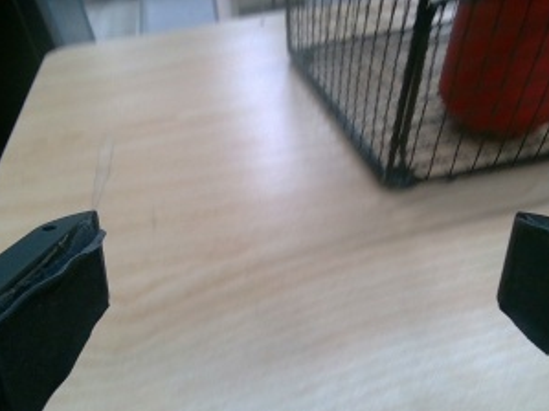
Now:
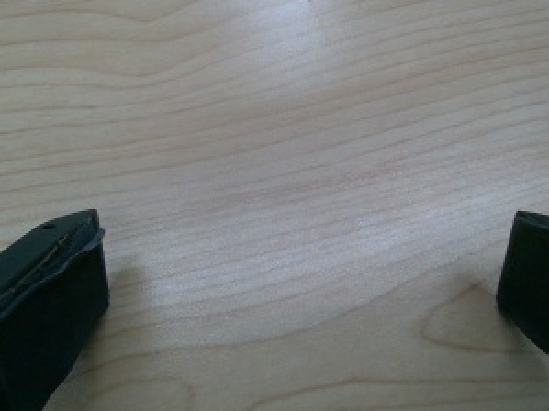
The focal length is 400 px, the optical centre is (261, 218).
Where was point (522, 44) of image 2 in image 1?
[405, 306]
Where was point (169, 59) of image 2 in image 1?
[137, 334]
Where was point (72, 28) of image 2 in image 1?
hidden
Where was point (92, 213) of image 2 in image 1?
on the gripper
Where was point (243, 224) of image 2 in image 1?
out of view
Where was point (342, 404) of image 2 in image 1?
out of view
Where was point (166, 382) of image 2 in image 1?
out of view
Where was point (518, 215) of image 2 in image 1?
on the gripper
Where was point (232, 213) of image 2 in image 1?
out of view
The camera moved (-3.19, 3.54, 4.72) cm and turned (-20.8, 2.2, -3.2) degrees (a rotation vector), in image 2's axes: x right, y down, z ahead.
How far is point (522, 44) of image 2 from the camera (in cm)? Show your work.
In image 1: (405, 306)
Lens distortion: small
Without the rotation = (405, 306) rotated by (20.8, -2.2, 3.2) degrees = (385, 166)
Parallax in x = 385 - 522 = -137 px
Pixels from centre = 385 - 261 = 124 px
Depth = (focal length * move right - pixels from centre * move ahead) / parallax = (400 * (-3.19) - 124 * 4.72) / (-137) = (-1276 - 585.28) / (-137) = -1861.28 / (-137) = 13.6 cm
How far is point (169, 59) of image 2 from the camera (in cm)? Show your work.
In image 1: (137, 334)
Lens distortion: small
Without the rotation = (137, 334) rotated by (20.8, -2.2, 3.2) degrees = (122, 179)
Parallax in y = 179 - 59 = 120 px
Pixels from centre = 179 - 218 = -39 px
Depth = (focal length * move down - pixels from centre * move ahead) / parallax = (400 * 3.54 - (-39) * 4.72) / 120 = (1416 - (-184.08)) / 120 = 1600.08 / 120 = 13.3 cm
